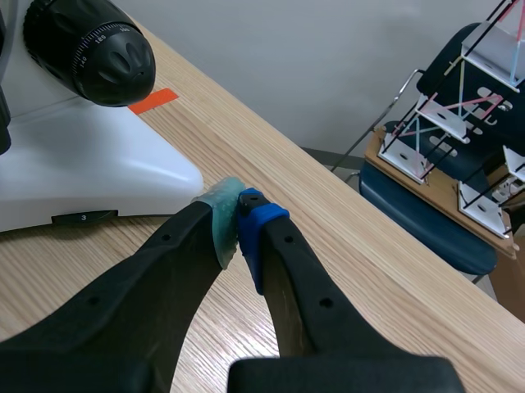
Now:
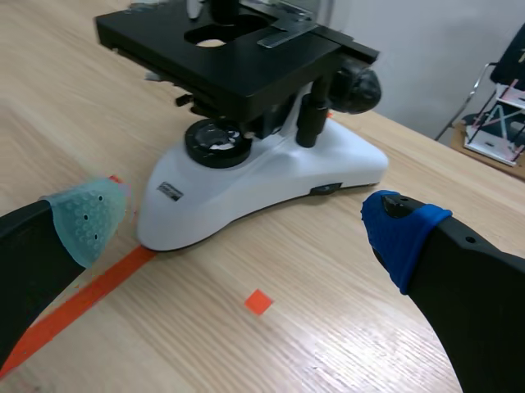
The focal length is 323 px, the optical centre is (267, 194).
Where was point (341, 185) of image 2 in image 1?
[118, 213]
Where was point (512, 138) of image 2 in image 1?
[426, 154]
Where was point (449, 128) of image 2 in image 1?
[370, 131]
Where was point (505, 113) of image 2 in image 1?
[421, 127]
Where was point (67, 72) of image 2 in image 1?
out of view
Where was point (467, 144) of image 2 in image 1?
[381, 153]
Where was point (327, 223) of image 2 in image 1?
[69, 275]
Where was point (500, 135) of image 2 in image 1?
[415, 149]
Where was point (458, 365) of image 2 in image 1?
on the gripper
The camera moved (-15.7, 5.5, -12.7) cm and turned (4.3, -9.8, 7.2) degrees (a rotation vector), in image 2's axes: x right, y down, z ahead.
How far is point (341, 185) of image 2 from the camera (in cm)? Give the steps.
Match in image 1: (118, 213)
Lens distortion: small
Corrected for the turn = (118, 213) rotated by (-4.3, 9.8, -7.2) degrees = (184, 250)
Disparity in x = 184 - 341 = -157 px
Pixels from centre = 184 - 267 = -83 px
Depth = (focal length * move right - pixels from centre * move ahead) / disparity = (323 * (-15.7) - (-83) * (-12.7)) / (-157) = (-5071.1 - 1054.1) / (-157) = -6125.2 / (-157) = 39.0 cm
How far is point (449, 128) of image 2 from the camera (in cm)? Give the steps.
Match in image 1: (370, 131)
Lens distortion: small
Corrected for the turn = (370, 131) rotated by (-4.3, 9.8, -7.2) degrees = (425, 136)
Disparity in x = 425 - 449 = -24 px
Pixels from centre = 425 - 267 = 158 px
Depth = (focal length * move right - pixels from centre * move ahead) / disparity = (323 * (-15.7) - 158 * (-12.7)) / (-24) = (-5071.1 - (-2006.6)) / (-24) = -3064.5 / (-24) = 127.7 cm
